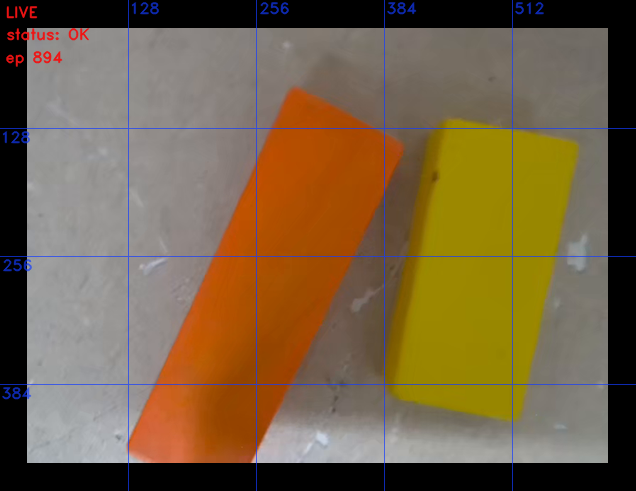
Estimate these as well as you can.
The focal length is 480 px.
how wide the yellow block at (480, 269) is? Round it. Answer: Somewhere near 3 cm.
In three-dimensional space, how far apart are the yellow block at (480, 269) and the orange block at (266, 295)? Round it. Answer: The distance is about 5 cm.
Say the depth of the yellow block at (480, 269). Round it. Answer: 11 cm, roughly.
